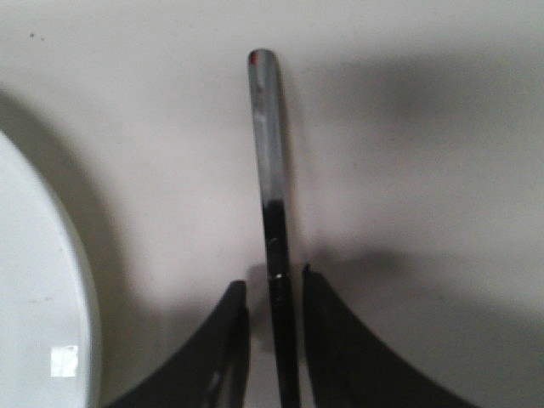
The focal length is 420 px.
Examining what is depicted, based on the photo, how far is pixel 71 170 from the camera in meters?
0.139

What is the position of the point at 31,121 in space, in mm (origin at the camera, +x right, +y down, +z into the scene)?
(-80, -25, 142)

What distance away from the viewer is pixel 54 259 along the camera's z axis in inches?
5.08

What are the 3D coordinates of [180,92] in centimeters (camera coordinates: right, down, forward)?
(-2.9, -3.3, 13.8)

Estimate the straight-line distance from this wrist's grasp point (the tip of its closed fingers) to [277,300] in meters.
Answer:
0.007

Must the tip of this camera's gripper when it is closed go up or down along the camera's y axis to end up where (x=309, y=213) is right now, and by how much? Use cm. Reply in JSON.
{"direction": "up", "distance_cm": 2.6}

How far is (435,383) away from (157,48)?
12.5 centimetres

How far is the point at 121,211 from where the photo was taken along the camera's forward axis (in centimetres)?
13.6

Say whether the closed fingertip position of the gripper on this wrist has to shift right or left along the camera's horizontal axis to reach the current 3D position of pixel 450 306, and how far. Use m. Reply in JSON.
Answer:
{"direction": "right", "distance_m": 0.049}

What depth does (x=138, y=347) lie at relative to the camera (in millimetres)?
131

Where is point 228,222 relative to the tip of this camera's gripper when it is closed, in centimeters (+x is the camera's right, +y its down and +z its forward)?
(-1.6, -2.3, 1.5)

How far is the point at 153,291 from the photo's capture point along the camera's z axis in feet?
0.433

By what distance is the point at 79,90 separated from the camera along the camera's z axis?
14.2cm

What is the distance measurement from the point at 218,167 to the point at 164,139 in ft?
0.067

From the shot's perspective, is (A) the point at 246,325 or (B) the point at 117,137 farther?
(B) the point at 117,137

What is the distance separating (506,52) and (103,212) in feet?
0.441

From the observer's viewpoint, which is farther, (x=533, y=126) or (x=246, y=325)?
(x=533, y=126)

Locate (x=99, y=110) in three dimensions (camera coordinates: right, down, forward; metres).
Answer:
(-0.056, -0.028, 0.140)

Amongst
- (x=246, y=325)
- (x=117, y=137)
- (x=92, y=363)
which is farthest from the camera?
(x=117, y=137)

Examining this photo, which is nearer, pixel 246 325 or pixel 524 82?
pixel 246 325

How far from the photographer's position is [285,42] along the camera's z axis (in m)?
0.135

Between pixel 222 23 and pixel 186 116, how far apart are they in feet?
0.108

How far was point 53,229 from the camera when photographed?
0.114 m

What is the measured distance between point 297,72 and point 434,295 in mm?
79

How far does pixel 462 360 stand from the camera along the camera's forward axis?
12.0 centimetres

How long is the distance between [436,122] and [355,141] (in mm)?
24

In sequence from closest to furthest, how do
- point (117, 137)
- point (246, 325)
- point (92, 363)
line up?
point (246, 325), point (92, 363), point (117, 137)
